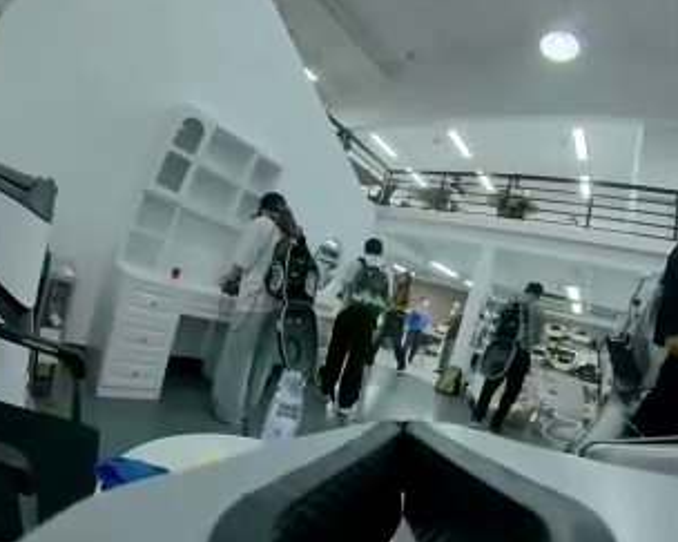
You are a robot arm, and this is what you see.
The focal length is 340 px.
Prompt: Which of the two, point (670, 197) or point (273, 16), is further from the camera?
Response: Point (670, 197)

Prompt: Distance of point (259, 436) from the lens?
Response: 2.01 meters

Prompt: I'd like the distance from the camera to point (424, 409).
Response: 3.49 meters

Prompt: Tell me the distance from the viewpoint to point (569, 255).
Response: 3.83 meters

